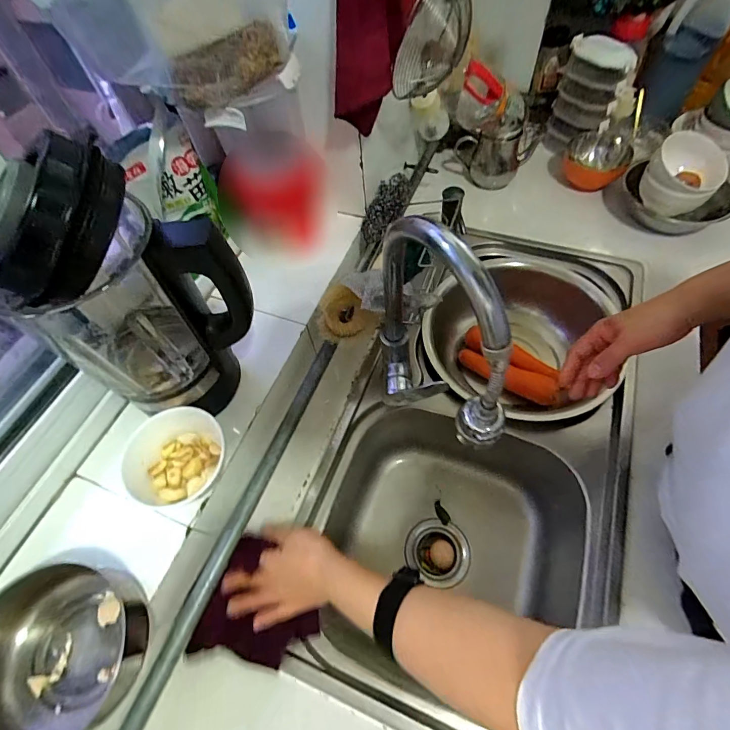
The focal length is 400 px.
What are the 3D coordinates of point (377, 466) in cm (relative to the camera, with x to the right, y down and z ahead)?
(2.4, 18.6, 73.1)

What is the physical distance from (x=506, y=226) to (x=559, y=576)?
0.741 metres

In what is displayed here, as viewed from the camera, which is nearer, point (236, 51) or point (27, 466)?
point (236, 51)

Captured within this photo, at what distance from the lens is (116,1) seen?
0.320m

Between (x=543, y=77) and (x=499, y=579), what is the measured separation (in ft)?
3.280

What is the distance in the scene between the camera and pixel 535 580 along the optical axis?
599 mm

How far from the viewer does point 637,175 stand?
2.530 feet

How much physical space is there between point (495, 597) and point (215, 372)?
534 mm

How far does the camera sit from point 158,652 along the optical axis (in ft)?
1.358

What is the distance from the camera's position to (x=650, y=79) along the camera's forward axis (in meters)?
0.807

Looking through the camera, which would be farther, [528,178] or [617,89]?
[528,178]

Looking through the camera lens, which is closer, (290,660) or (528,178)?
(290,660)

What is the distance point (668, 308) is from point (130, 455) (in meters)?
0.607

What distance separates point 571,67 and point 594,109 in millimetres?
92

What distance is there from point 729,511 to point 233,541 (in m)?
0.453

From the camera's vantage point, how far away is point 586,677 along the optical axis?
0.231 metres

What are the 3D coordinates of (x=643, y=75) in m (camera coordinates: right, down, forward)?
(0.562, -0.584, 0.805)

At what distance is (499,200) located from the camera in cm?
93.5

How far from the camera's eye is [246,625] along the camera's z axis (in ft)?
1.532

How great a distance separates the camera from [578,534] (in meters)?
0.612

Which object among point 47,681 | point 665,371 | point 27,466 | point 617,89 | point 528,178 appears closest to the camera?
point 47,681

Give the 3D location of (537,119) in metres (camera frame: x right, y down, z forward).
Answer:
(0.389, -0.554, 0.899)

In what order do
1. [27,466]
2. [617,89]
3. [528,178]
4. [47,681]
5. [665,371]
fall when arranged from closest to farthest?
[47,681] → [27,466] → [665,371] → [617,89] → [528,178]
